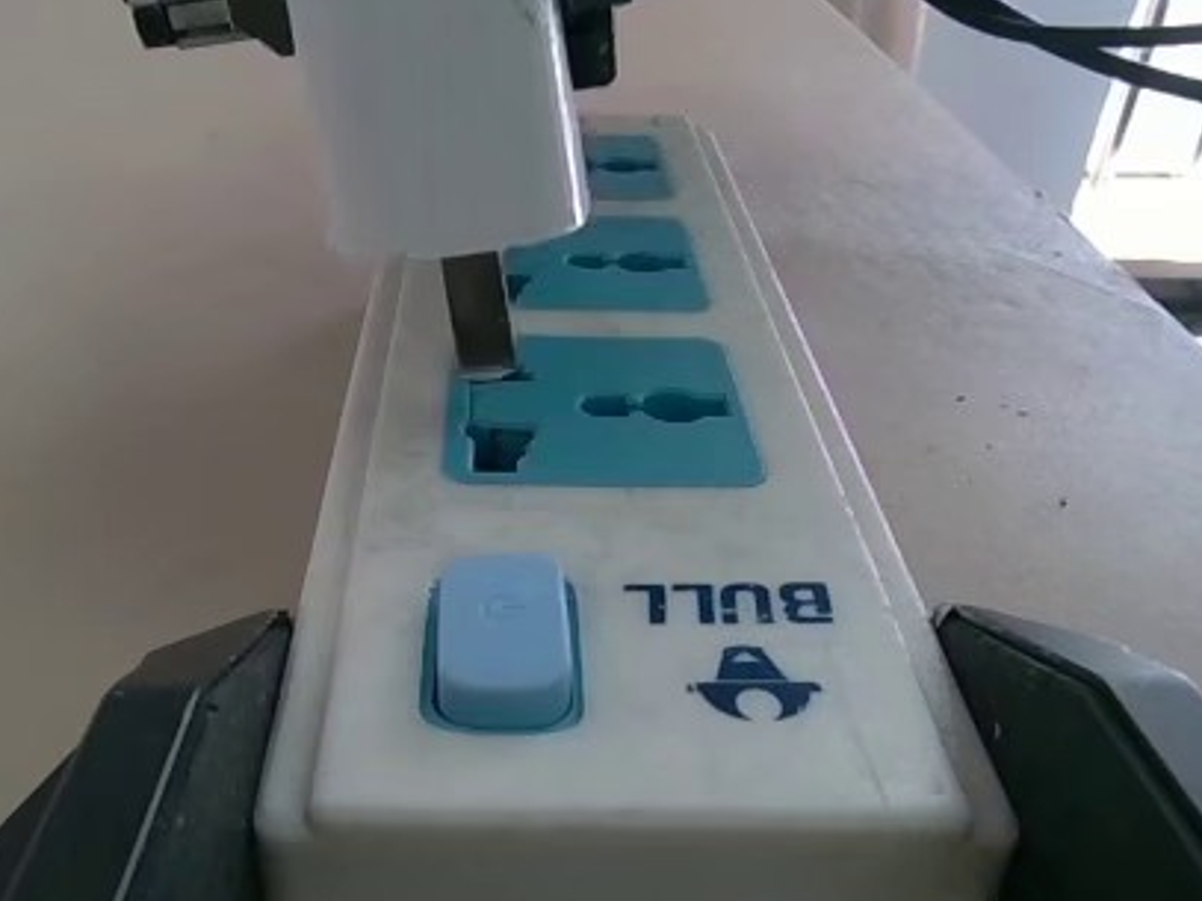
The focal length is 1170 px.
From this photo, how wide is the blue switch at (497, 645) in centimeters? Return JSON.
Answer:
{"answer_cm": 1.2}
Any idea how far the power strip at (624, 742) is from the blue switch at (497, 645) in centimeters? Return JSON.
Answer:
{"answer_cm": 1.3}
